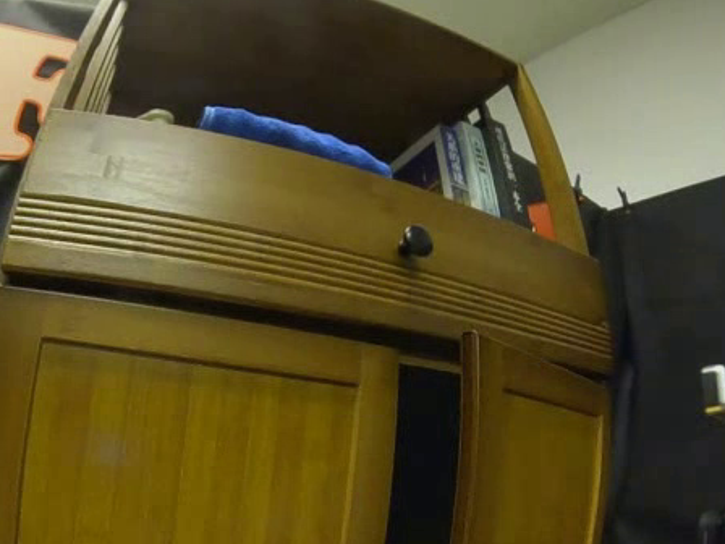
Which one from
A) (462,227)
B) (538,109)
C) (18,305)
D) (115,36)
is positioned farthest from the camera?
(538,109)

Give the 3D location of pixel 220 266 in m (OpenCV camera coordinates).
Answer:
(-0.087, -0.005, 0.312)

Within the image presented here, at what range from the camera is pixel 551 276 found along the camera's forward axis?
486mm

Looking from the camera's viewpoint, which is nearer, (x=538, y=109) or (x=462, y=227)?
(x=462, y=227)

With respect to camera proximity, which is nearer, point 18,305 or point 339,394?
point 18,305

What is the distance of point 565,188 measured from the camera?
0.613 m

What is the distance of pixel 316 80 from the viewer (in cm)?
75.1

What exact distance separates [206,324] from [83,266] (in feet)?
0.275

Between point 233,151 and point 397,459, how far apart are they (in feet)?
0.905

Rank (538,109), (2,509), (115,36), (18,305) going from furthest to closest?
(538,109) → (115,36) → (18,305) → (2,509)

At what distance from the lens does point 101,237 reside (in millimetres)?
282

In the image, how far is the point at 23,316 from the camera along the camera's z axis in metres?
0.242

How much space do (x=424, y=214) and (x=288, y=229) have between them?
0.423 ft

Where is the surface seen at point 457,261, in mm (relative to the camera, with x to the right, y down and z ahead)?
(78, -12, 422)

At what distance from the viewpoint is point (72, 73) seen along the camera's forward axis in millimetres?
349

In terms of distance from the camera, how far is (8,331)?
0.767 feet

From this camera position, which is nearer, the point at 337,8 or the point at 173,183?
the point at 173,183

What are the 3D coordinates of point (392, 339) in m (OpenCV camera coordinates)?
(0.022, 0.053, 0.370)

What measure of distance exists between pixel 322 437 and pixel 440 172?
481 millimetres

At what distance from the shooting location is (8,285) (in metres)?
0.252

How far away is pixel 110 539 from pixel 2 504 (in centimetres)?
6.6

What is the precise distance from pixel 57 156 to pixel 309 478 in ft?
0.951

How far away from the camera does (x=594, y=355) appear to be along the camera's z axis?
47.9 cm
